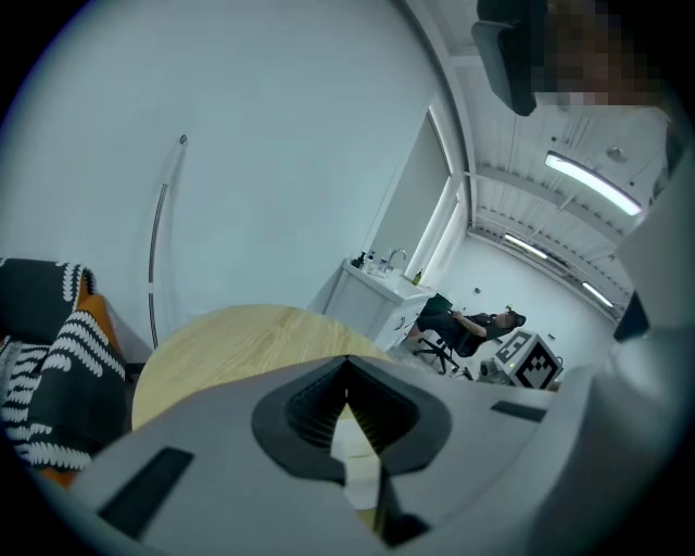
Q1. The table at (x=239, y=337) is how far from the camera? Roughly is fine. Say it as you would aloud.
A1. twenty-nine centimetres

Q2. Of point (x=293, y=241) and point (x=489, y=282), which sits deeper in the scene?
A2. point (x=489, y=282)

